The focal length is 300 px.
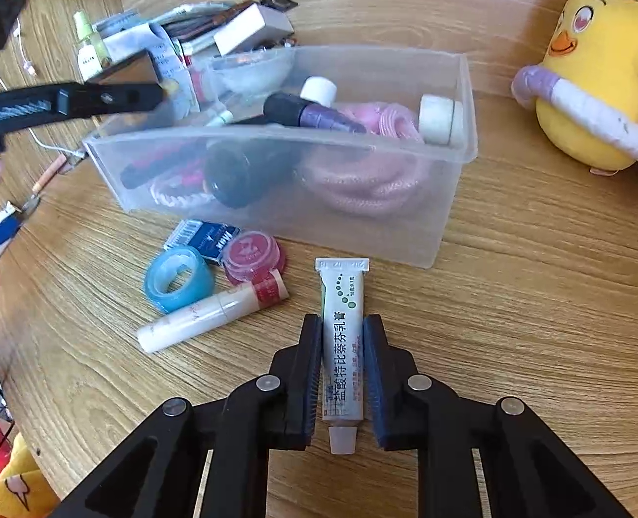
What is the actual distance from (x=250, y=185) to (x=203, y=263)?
0.164ft

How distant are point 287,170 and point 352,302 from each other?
6.4cm

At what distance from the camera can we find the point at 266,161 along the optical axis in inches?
5.11

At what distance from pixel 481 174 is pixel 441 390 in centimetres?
17.7

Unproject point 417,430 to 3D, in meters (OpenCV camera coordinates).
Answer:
(0.024, 0.043, 0.064)

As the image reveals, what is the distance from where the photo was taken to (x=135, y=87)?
125 millimetres

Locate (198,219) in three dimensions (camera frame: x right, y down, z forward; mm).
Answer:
(-84, -27, 199)

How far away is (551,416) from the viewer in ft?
0.298

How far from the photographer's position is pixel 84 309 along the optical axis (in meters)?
0.167

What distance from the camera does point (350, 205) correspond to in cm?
13.5

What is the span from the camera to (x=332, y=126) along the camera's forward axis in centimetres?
17.7

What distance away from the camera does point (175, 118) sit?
0.823 ft

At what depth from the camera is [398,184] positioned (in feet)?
0.376

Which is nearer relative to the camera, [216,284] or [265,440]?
[265,440]

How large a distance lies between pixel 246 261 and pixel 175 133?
0.077 meters

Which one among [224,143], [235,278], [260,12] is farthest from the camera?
[260,12]

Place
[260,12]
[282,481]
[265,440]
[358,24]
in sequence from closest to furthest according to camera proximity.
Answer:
[265,440] → [282,481] → [260,12] → [358,24]

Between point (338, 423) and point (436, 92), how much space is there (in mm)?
237

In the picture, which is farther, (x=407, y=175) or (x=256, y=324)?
(x=256, y=324)

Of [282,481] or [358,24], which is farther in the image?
[358,24]

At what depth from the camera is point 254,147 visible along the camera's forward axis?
125mm

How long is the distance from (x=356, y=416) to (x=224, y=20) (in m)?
0.386

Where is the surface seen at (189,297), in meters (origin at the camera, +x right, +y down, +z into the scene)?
(-0.067, 0.020, 0.146)
